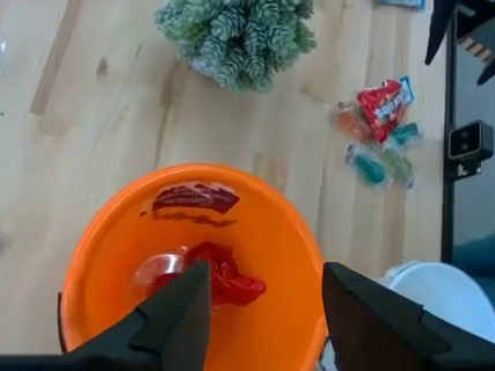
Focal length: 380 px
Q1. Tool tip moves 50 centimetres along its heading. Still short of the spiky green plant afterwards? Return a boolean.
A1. False

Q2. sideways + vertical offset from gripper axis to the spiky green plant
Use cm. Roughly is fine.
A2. 1 to the left and 9 up

